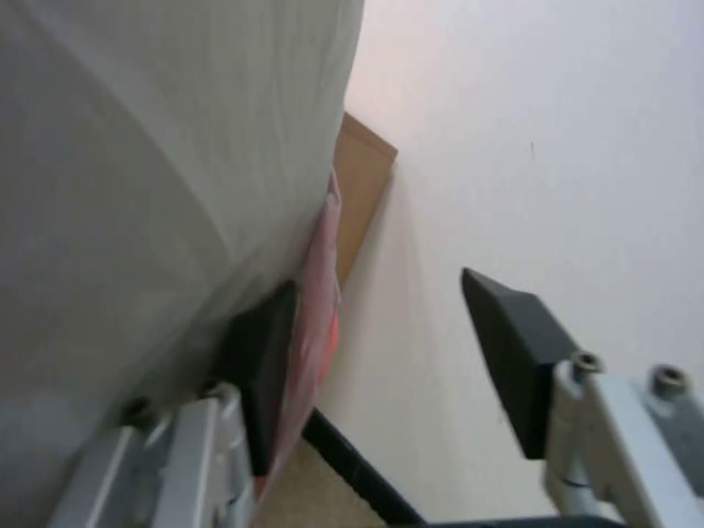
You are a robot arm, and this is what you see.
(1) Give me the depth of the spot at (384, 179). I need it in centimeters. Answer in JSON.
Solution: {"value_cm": 56.6}
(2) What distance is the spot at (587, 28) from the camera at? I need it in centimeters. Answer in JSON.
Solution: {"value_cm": 48.2}
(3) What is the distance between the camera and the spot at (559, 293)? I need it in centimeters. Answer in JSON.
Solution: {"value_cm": 52.1}
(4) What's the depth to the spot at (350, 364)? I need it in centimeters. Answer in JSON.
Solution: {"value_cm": 65.7}
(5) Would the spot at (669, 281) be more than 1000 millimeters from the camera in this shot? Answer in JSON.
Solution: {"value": false}
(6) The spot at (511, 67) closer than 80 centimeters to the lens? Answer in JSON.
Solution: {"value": true}
